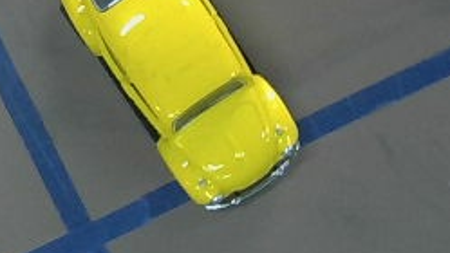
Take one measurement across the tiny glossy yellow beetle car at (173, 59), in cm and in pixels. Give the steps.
Real span ≈ 4.4 cm
Endpoints: (123, 93), (225, 25)
Apparent span = √((225 - 123)² + (93 - 25)²) = 123 px
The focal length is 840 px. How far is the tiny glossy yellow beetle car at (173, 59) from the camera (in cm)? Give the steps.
Distance from the camera = focal length × real span / apparent span = 840 × 4.4 / 123 = 30.0 cm
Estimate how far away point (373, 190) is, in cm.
32.8
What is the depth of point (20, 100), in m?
0.317
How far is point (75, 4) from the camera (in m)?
0.296
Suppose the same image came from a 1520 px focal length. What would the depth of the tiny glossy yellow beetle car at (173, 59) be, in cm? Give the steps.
Distance from the camera = focal length × real span / apparent span = 1520 × 4.4 / 123 = 54.4 cm
